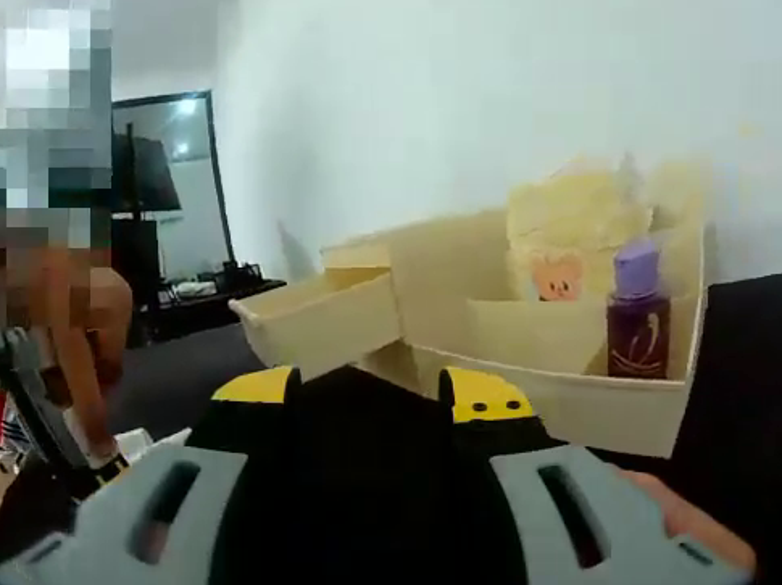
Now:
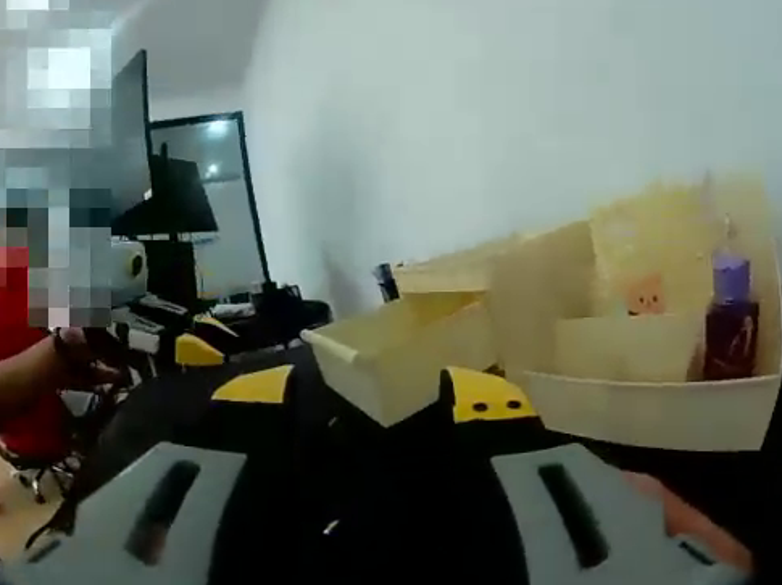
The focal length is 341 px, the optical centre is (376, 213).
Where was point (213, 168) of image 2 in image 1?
[179, 147]
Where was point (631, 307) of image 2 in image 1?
[542, 293]
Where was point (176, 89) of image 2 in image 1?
[143, 68]
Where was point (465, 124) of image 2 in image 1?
[411, 108]
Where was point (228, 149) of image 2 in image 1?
[195, 128]
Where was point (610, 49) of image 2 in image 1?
[553, 37]
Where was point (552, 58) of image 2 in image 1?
[495, 45]
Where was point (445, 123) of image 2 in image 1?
[393, 106]
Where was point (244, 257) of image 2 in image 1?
[207, 235]
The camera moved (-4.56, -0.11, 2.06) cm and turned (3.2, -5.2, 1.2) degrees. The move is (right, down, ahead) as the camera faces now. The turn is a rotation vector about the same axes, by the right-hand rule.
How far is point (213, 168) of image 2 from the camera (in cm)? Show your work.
Match in image 1: (179, 147)
Lens distortion: too large to triangulate
Estimated depth ≈ 245.6 cm
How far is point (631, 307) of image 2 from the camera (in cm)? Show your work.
Match in image 1: (542, 293)
Lens distortion: too large to triangulate
Estimated depth ≈ 21.1 cm
